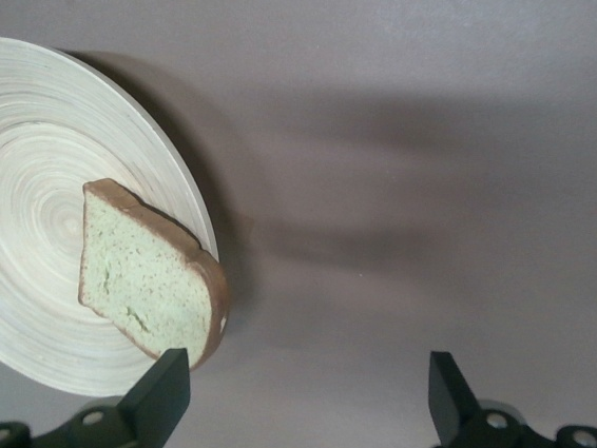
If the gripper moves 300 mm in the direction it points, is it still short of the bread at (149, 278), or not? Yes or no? no
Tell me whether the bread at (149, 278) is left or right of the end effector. left
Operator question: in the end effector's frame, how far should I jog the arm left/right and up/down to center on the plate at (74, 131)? left 190 mm and up 104 mm
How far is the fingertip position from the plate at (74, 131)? about 269 mm
